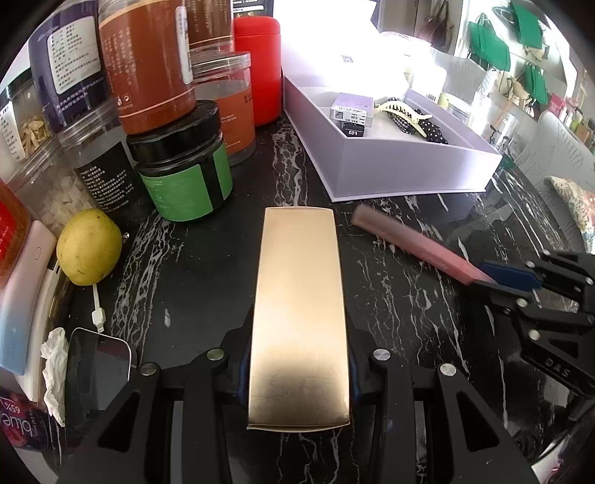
Which of the spot at pixel (388,130) and the spot at pixel (143,315) is at the front, depth-wise?
[A] the spot at pixel (143,315)
[B] the spot at pixel (388,130)
[A]
Which of the spot at pixel (319,193) and the spot at pixel (412,309) is at the front, depth-wise?
[A] the spot at pixel (412,309)
[B] the spot at pixel (319,193)
[A]
Which of the spot at pixel (351,223) and the spot at pixel (225,311) is at the front, depth-wise?
[A] the spot at pixel (225,311)
[B] the spot at pixel (351,223)
[A]
Please tell me the depth of the spot at pixel (201,71) as seen from the camera.
[A] 0.125 m
[B] 0.252 m
[C] 0.508 m
[A]
If you measured straight from the spot at pixel (201,71) to the spot at pixel (319,193) with a ruler, what would you get?
[A] 0.144 m
[B] 0.100 m
[A]
